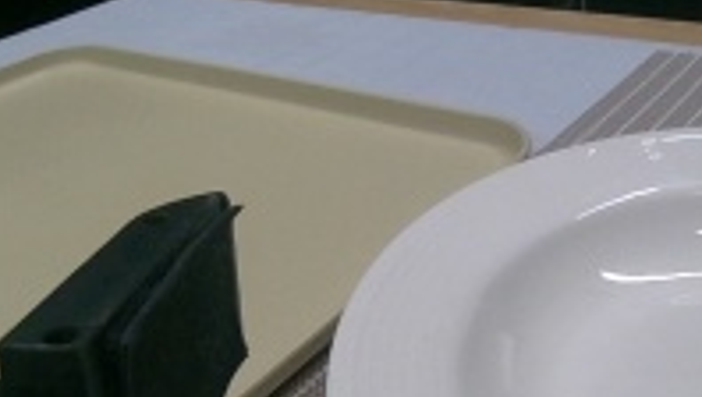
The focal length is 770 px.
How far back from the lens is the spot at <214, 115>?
43.5 centimeters, roughly.
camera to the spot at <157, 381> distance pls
Roughly 7.7 centimeters.
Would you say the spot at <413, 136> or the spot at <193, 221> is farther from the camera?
The spot at <413, 136>, I'd say.
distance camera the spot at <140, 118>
Maybe 45.0 centimeters.
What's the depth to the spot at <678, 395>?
19.2 centimeters, roughly.
